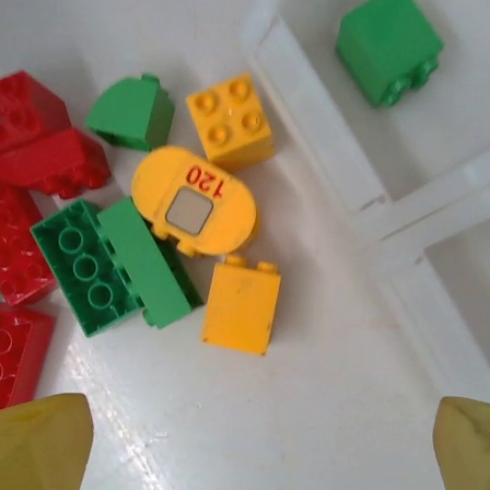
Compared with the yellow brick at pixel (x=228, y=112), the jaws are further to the right in the image.
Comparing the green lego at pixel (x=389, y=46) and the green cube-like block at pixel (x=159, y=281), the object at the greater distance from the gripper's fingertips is the green lego.
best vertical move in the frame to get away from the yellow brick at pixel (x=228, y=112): down
